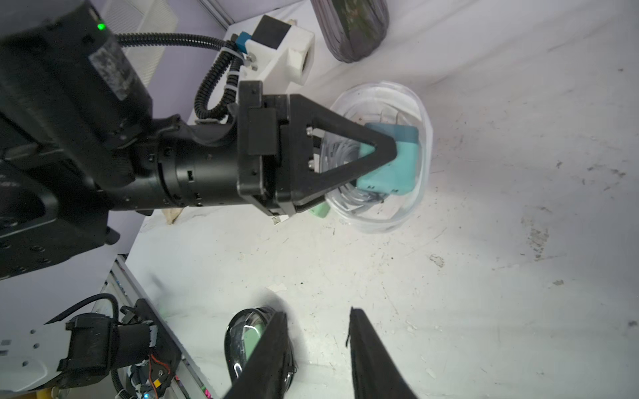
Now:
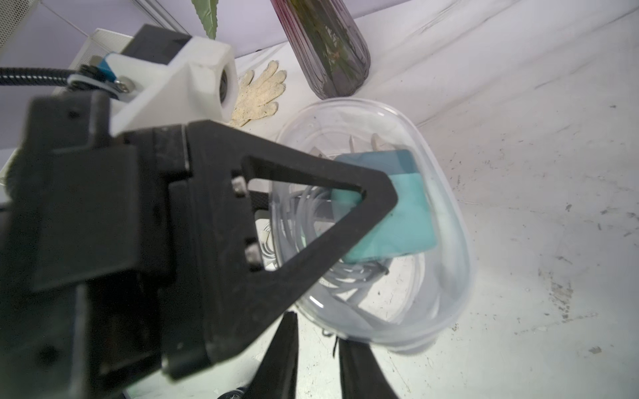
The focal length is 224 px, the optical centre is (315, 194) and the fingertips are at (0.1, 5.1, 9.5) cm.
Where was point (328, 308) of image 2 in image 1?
[342, 209]
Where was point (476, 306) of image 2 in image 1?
[461, 248]
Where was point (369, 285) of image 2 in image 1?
[370, 205]
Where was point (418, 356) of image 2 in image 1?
[407, 287]
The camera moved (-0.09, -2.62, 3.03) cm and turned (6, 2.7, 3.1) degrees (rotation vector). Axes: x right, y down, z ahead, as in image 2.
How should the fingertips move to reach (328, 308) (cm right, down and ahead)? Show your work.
In image 1: (342, 209)
Lens distortion: small
With the camera's turn undone = (342, 209) rotated by (-6, -2.7, -3.1) degrees = (333, 231)
Parallax in y = 231 − 308 = -77 px
Pixels from centre = 231 − 194 = 37 px
Depth = (focal length × move down − pixels from centre × move ahead) / parallax = (224 × (-2.62) − 37 × 3.03) / (-77) = (-586.88 − 112.11) / (-77) = -698.99 / (-77) = 9.1 cm
Right of the camera ≈ 0.5 cm
Down from the camera ≈ 4.3 cm
From the fingertips = (right, down, depth) − fingertips = (0.5, 4.3, 9.1) − (0.1, 5.1, 9.5) = (0.4, -0.8, -0.4) cm
Between the fingers? yes
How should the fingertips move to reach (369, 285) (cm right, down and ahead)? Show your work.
In image 1: (370, 205)
Lens distortion: small, but non-square pixels can throw off triangulation
Estimated depth ≈ 10.8 cm
Right of the camera ≈ 2.6 cm
Down from the camera ≈ 4.1 cm
From the fingertips = (right, down, depth) − fingertips = (2.6, 4.1, 10.8) − (0.1, 5.1, 9.5) = (2.5, -1.0, 1.3) cm
Between the fingers? no
